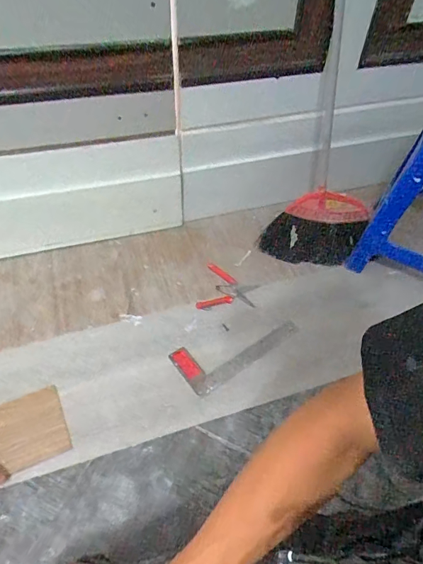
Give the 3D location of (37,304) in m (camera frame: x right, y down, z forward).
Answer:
(-0.436, 0.057, 1.057)

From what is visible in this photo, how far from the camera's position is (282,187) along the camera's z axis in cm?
139.5

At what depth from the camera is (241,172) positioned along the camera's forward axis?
126.4 centimetres

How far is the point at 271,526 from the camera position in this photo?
0.398m

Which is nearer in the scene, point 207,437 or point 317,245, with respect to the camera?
point 207,437

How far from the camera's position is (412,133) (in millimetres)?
1398

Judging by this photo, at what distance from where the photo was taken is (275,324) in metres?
1.096

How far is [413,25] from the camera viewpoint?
0.999 m

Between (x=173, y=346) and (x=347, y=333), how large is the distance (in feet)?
1.555

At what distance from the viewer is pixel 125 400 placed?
0.920m

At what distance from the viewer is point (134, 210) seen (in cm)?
122.8

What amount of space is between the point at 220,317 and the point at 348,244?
0.442 metres

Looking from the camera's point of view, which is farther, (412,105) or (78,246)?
(412,105)

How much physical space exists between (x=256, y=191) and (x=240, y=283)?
40.7 cm

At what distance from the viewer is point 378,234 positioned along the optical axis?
1.151 metres

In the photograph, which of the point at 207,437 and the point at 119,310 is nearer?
the point at 207,437

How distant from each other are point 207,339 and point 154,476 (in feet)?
1.113

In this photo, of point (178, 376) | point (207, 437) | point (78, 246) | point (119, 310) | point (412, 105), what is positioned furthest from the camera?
point (412, 105)

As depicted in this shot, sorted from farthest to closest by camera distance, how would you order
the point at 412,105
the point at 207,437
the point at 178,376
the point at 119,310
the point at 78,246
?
the point at 412,105 → the point at 78,246 → the point at 119,310 → the point at 178,376 → the point at 207,437

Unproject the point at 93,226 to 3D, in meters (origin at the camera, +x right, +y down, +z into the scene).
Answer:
(-0.342, -0.161, 1.226)

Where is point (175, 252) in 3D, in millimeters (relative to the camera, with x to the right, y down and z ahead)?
(-102, -83, 1190)

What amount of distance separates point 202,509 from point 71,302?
0.585m

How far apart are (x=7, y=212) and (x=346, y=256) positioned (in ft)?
3.099
